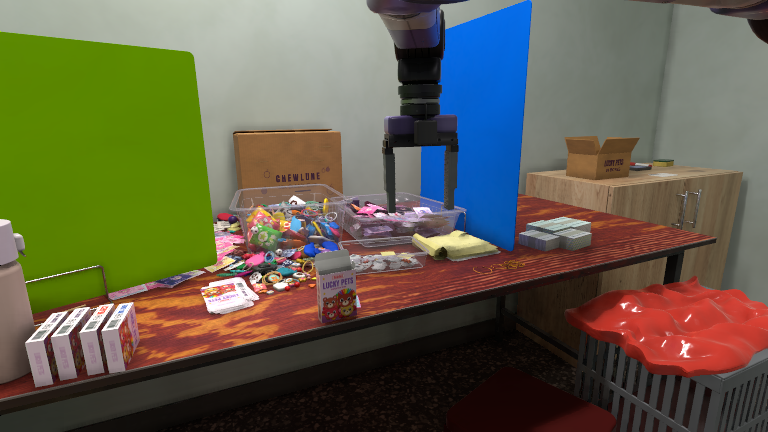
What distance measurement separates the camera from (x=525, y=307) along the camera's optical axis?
2.048m

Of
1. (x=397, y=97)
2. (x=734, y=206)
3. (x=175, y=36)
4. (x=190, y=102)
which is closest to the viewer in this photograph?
(x=190, y=102)

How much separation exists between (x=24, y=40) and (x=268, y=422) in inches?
52.94

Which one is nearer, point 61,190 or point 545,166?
point 61,190

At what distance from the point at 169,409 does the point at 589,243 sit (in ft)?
4.952

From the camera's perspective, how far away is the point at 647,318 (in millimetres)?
904

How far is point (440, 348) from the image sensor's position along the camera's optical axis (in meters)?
1.945

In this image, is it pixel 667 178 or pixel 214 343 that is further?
pixel 667 178

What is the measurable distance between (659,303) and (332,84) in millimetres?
1205

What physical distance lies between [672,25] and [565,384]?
1.938m

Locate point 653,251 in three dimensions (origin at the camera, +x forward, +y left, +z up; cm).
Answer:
(105.0, -69.5, -9.2)

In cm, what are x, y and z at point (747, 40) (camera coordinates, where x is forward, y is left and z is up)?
(188.3, -168.1, 81.2)

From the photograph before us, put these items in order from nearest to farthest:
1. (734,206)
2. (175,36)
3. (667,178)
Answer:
1. (175,36)
2. (667,178)
3. (734,206)

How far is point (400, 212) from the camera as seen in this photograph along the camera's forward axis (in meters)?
1.317

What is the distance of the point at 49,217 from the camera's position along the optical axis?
71.9 cm

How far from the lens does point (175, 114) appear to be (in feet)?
2.777

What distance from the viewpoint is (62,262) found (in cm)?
74.2

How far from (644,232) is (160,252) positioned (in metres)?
1.305

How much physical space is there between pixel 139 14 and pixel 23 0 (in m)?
0.267

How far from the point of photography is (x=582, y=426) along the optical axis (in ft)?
2.841

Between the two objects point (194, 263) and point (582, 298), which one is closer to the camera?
point (194, 263)

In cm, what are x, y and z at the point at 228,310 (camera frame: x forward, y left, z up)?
(74.4, 28.4, -17.3)

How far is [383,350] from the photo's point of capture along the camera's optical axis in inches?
71.14
